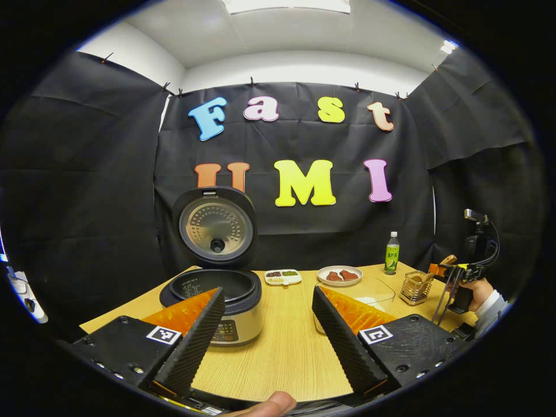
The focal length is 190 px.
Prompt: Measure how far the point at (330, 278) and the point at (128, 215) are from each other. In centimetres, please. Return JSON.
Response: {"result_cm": 106}

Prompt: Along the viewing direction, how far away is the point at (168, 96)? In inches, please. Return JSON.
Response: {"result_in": 36}

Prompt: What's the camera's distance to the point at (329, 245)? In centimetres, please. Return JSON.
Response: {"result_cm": 97}

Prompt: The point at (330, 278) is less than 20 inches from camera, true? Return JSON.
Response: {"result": false}

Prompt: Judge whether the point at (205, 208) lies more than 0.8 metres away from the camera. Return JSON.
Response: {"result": false}

